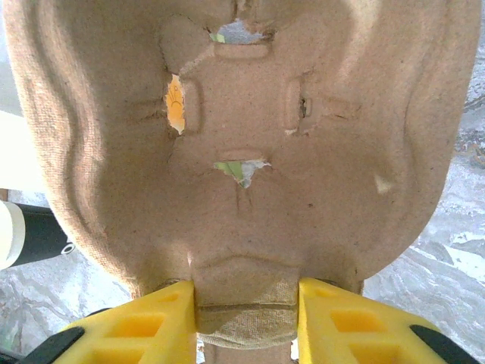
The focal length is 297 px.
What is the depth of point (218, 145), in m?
0.108
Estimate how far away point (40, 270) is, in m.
0.470
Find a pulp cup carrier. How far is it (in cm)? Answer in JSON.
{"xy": [250, 136], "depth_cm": 10.8}
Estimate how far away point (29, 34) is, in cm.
6.1
